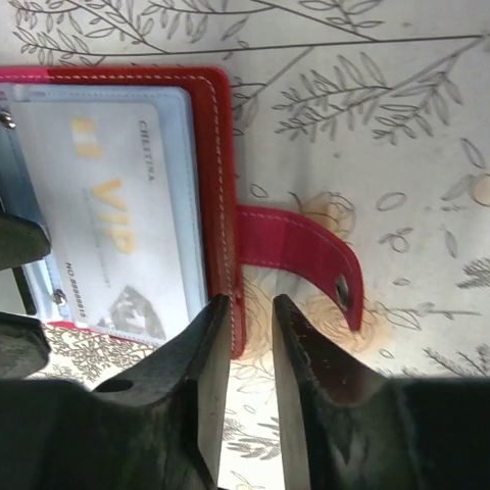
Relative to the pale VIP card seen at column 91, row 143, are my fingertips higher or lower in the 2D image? In the 2D image, the fingertips appear lower than the pale VIP card seen at column 91, row 143.
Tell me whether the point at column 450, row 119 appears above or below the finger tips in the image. The point at column 450, row 119 appears above the finger tips in the image.
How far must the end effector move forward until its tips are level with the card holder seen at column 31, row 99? Something like 3.9 centimeters.
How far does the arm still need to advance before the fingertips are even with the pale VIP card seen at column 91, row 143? Roughly 2.9 centimeters.
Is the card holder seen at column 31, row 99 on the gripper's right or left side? The card holder seen at column 31, row 99? left.
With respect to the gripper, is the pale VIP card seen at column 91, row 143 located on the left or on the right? It's left for the pale VIP card seen at column 91, row 143.
